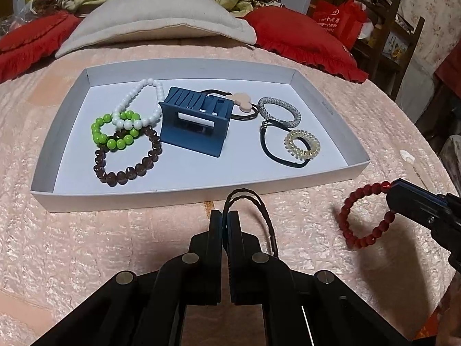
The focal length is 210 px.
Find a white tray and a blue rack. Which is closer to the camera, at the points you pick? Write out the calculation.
White tray: pixel (65, 183), depth ≈ 15.7 cm
Blue rack: pixel (189, 132), depth ≈ 19.6 cm
Depths: 15.7 < 19.6
Answer: white tray
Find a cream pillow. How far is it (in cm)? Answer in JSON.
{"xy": [147, 13], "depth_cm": 31.8}
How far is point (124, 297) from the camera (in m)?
0.06
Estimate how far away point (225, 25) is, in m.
0.36
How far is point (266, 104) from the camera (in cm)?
27.6
